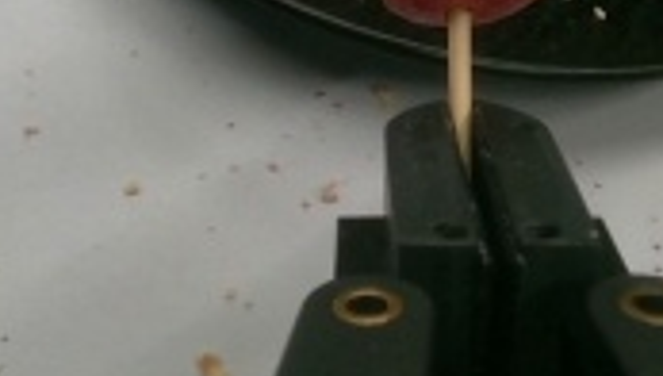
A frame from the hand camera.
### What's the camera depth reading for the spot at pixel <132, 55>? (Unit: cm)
17.8

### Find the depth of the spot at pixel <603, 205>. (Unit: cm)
17.1

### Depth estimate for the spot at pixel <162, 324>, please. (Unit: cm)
14.4

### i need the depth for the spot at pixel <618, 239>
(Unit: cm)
16.6

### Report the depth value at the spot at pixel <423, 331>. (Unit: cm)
6.9

